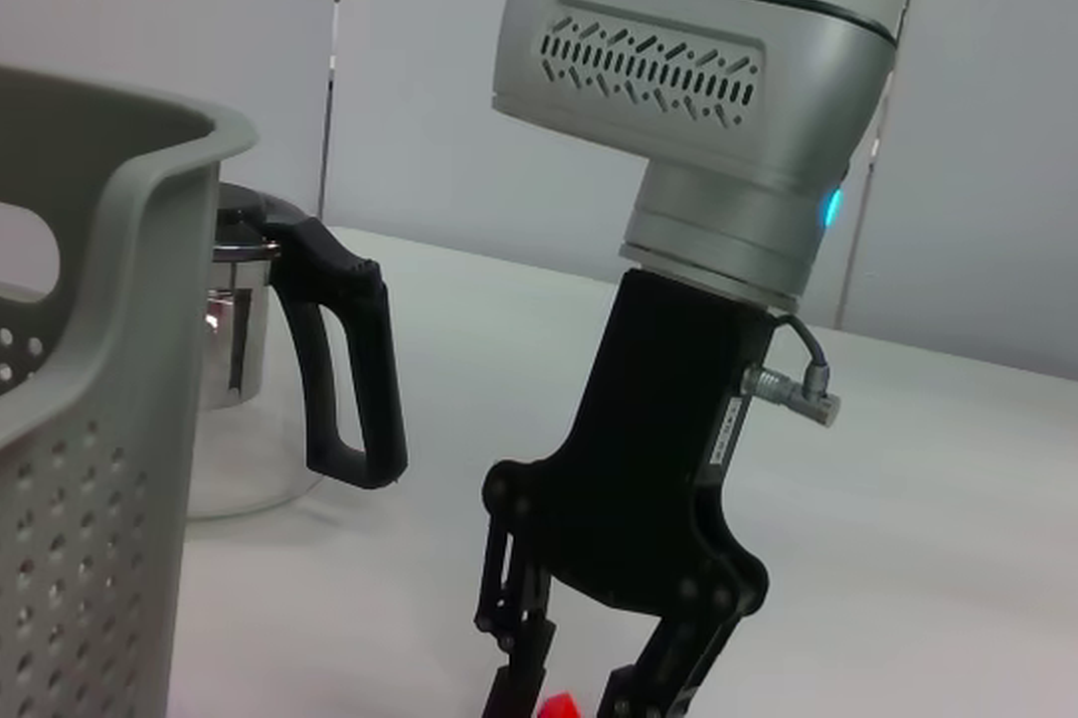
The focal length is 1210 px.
How long do you think the black handle seen at (315, 275) is (cm)? Answer in a sentence. Answer: The longest side of the black handle seen at (315, 275) is approximately 10.9 cm.
Could you estimate how far the black handle seen at (315, 275) is from the camera (cm)? Answer in a sentence. Answer: From where the picture was taken, the black handle seen at (315, 275) is about 46.5 cm away.
